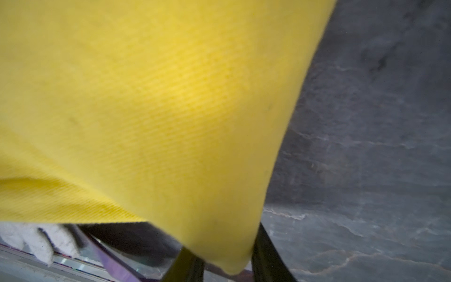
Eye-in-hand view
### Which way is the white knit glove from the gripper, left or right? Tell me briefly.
Left!

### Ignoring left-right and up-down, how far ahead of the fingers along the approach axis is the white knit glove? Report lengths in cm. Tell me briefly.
Roughly 3.6 cm.

